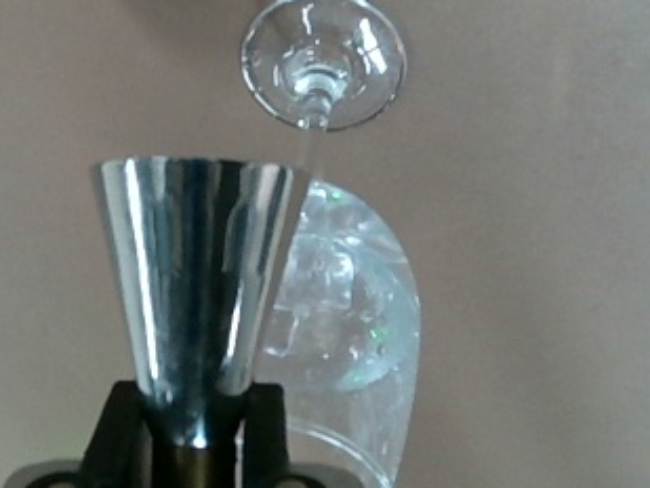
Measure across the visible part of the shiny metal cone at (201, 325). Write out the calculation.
Physical size ~ 4.9 cm
Edge pixels: (201, 158), (201, 446)
Apparent size = 446 - 158 = 288 px
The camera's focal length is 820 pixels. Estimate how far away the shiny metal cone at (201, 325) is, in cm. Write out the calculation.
Depth = focal length * physical size / apparent size = 820 * 4.9 / 288 = 14.0 cm
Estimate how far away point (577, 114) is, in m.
0.35
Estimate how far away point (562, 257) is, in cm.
39.8
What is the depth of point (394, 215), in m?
0.40
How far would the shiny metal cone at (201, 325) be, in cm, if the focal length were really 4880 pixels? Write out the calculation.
Depth = focal length * physical size / apparent size = 4880 * 4.9 / 288 = 83.0 cm
